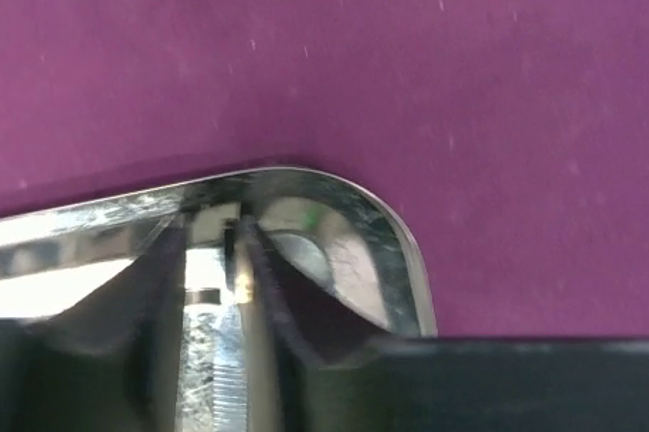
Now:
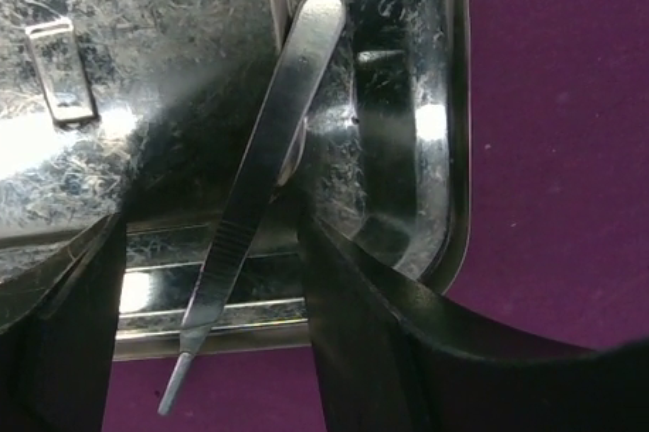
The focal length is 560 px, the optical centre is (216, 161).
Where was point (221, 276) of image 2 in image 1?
out of view
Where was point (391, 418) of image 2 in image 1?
on the gripper
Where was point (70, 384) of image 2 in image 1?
on the gripper
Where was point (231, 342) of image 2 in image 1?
out of view
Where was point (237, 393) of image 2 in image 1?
out of view
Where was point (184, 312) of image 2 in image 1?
out of view
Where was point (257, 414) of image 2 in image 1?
out of view
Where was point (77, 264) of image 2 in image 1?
on the gripper
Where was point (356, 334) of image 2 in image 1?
on the gripper
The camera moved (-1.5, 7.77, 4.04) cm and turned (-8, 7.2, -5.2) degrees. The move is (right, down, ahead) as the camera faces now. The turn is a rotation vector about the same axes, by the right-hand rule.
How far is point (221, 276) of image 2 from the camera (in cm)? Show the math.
In image 1: out of view, so can't triangulate
Depth ≈ 15.6 cm
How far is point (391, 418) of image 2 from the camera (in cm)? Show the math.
In image 1: it moves with the camera, so can't triangulate
Depth ≈ 7.2 cm
